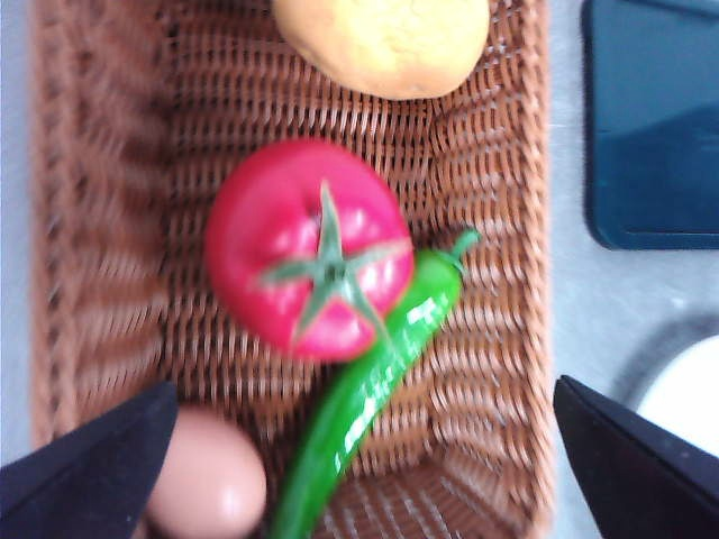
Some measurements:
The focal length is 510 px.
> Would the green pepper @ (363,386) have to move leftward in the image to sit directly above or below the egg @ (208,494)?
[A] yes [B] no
A
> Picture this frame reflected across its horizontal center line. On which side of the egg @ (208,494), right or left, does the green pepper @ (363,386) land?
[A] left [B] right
B
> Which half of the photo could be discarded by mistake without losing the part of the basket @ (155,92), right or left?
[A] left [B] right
B
